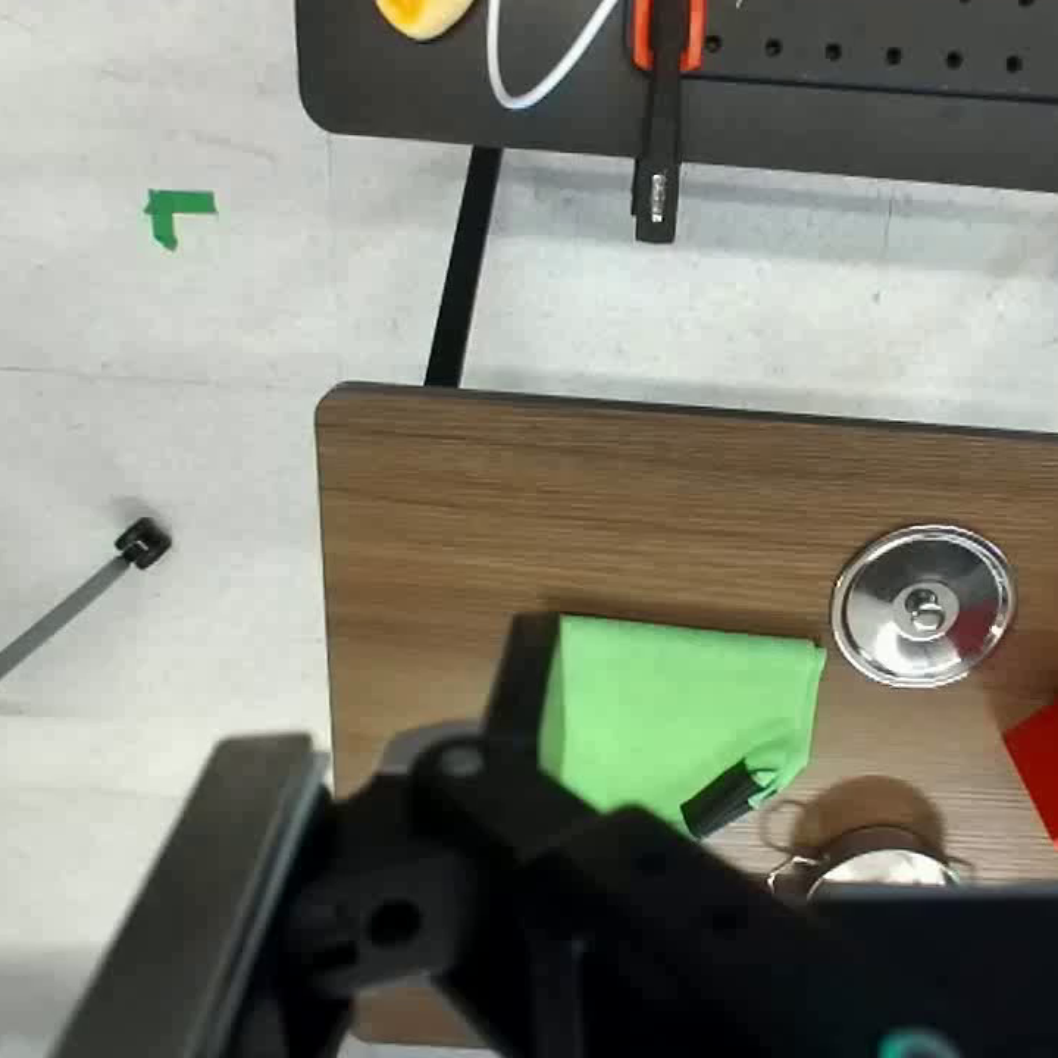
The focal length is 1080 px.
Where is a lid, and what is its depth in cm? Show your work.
Position in the image: (922, 607)
Opposite edges: (830, 606), (1014, 606)
Apparent span = 1014 − 830 = 184 px
Actual span ≈ 9.7 cm
Depth = focal length × actual span ÷ apparent span = 1080 × 9.7 ÷ 184 = 56.9 cm
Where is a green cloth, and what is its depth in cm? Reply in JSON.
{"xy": [673, 700], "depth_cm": 58.5}
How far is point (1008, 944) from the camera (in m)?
0.092
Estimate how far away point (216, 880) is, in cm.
9.6
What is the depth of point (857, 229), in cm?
122.5
